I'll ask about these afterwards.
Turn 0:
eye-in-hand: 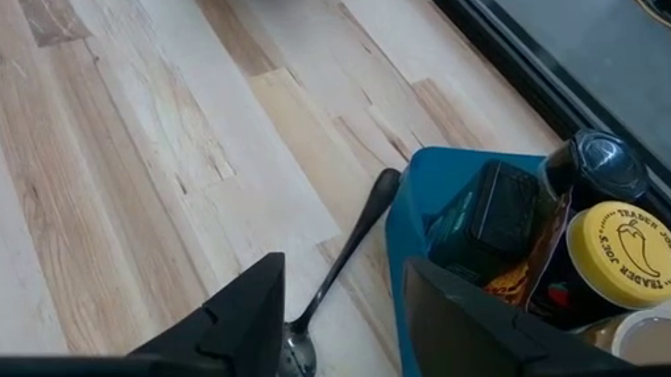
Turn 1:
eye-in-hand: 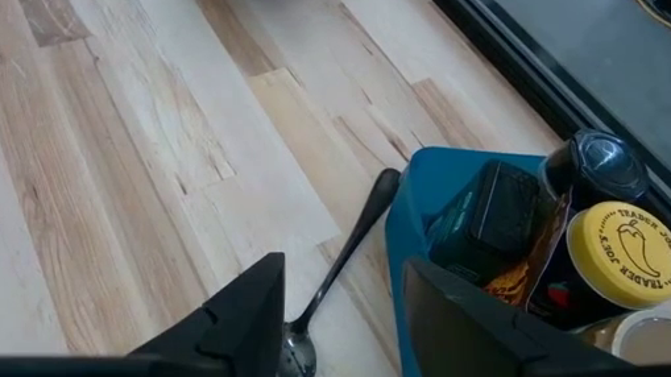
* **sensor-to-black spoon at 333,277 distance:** 10.7 inches
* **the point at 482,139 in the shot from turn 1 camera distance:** 14.5 inches
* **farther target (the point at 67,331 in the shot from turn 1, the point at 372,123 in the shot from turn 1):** the point at 372,123 in the shot from turn 1
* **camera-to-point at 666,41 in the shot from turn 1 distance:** 87.1 inches
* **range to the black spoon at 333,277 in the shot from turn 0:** 10.7 inches
